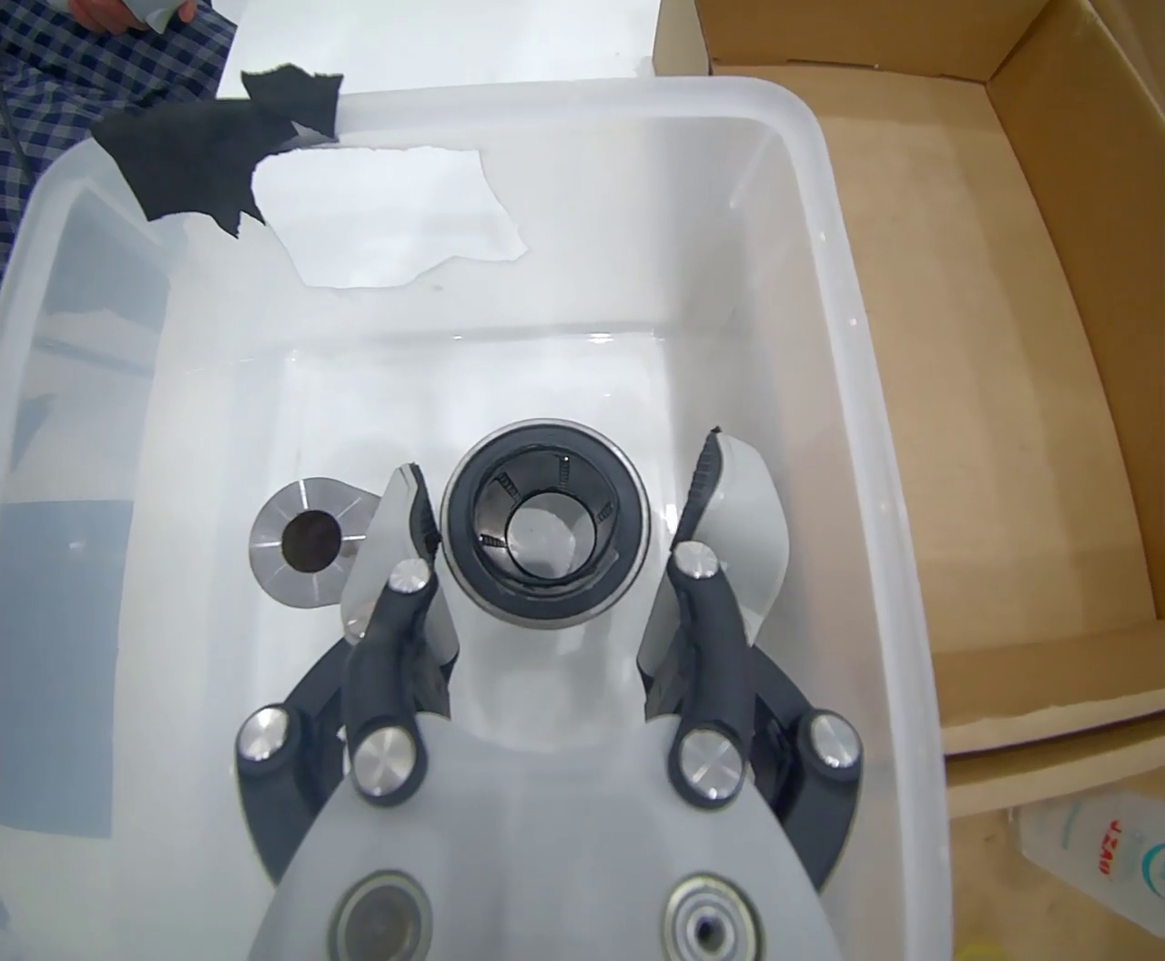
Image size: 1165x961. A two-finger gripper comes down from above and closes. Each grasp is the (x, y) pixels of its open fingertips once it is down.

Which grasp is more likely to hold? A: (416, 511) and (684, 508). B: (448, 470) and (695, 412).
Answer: A

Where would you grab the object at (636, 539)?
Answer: [[441, 587], [653, 476]]

